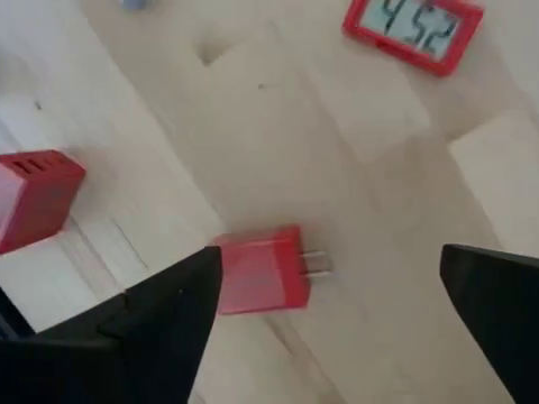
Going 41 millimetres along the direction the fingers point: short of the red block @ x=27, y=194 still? Yes.
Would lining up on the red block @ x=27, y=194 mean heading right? No.
